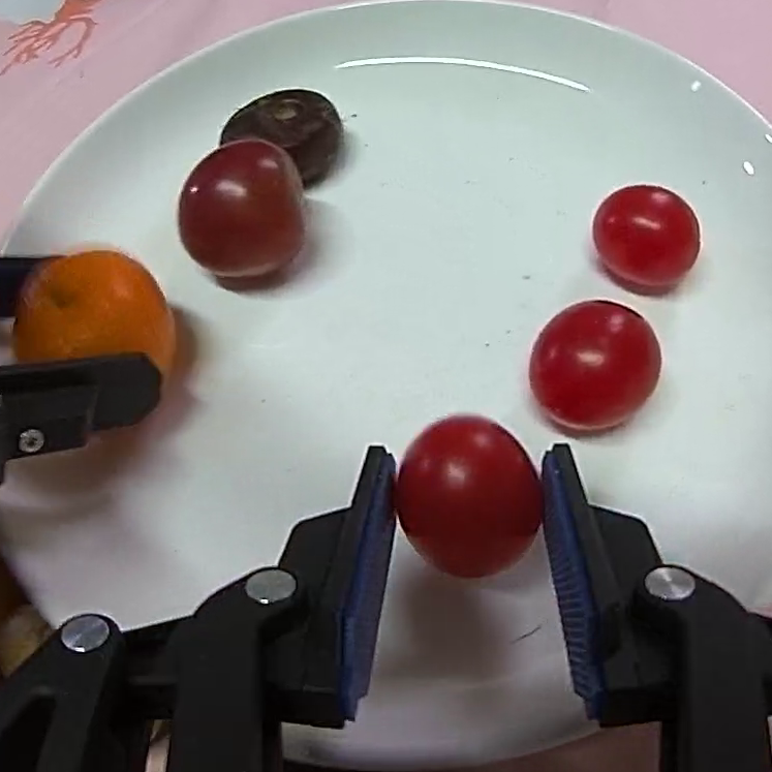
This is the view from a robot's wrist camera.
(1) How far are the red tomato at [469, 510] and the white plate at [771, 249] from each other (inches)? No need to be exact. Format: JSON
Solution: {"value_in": 5}
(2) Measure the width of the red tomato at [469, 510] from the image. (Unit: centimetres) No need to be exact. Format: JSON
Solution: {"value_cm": 3}
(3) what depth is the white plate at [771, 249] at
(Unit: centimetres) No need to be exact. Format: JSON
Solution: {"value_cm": 18}
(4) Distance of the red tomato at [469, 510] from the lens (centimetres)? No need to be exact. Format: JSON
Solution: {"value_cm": 11}
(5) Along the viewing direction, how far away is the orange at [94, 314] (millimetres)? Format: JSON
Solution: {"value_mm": 136}
